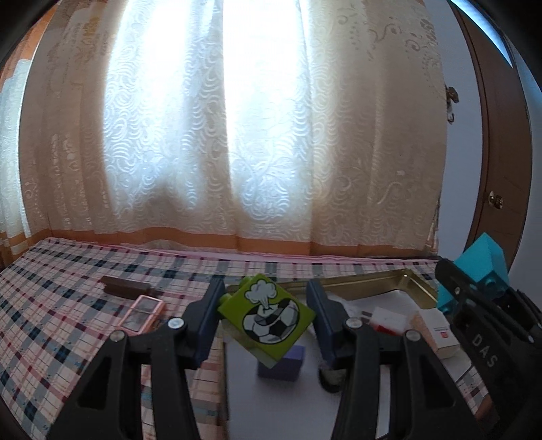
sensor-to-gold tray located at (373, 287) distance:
272 millimeters
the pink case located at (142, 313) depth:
209 millimeters
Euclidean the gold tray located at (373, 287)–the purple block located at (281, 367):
193 millimeters
